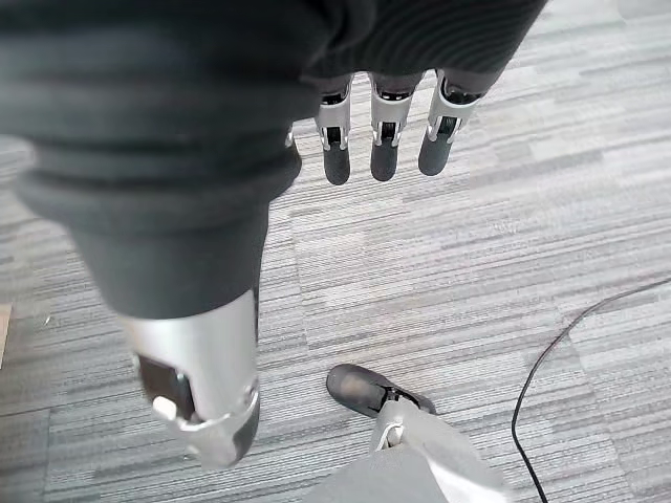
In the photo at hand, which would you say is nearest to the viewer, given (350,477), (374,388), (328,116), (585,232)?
(328,116)

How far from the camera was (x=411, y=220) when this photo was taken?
624 millimetres

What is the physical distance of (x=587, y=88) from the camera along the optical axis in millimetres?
678

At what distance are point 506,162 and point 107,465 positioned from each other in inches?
34.86

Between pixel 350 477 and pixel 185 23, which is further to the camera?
pixel 350 477

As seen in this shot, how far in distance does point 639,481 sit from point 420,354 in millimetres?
366

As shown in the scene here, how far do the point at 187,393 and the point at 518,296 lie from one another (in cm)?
62.4

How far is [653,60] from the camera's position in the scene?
68.9 cm

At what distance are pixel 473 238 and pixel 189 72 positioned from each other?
0.638 metres

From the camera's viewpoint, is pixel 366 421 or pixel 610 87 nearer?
pixel 366 421

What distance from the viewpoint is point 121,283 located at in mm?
60

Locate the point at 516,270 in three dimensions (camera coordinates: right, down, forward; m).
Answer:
(0.347, 0.006, 0.586)

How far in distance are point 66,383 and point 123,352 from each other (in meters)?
0.107

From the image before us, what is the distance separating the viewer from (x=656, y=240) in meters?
0.588

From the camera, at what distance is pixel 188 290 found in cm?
6.2

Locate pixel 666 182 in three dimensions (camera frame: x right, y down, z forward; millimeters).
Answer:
(652, -159, 614)

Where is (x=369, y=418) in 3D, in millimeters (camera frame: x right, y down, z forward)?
(80, 242, 531)

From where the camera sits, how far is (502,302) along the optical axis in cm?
57.2

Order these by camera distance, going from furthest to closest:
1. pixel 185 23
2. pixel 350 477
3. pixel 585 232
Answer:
1. pixel 585 232
2. pixel 350 477
3. pixel 185 23

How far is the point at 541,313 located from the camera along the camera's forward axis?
564mm

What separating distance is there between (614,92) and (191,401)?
0.953m

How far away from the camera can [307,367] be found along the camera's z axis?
0.559 meters

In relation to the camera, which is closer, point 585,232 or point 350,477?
point 350,477
